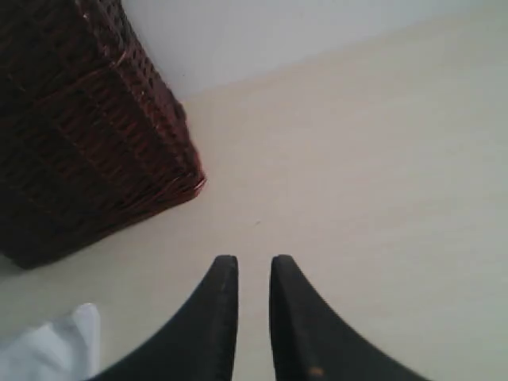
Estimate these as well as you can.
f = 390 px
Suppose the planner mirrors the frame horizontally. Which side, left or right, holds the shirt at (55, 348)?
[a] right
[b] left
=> a
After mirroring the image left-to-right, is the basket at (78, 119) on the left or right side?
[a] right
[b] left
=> a
